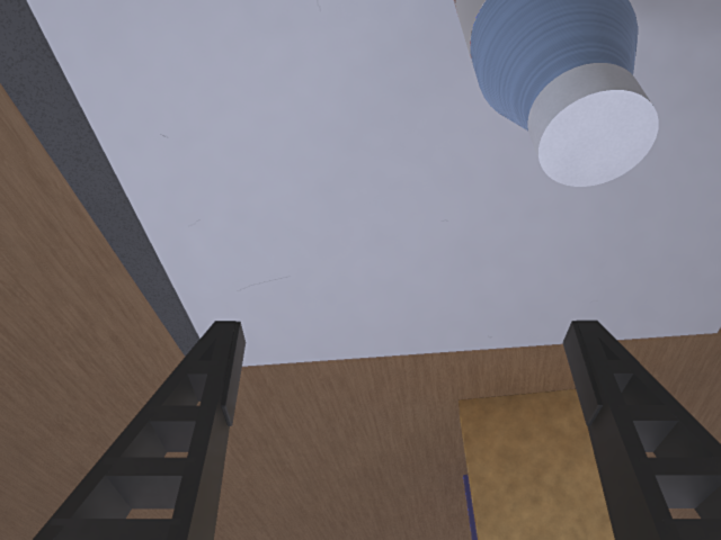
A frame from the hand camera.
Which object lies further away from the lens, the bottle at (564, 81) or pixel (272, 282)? pixel (272, 282)
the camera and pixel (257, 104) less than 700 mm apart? yes
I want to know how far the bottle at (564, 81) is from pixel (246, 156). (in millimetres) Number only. 215
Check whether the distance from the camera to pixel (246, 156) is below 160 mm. no
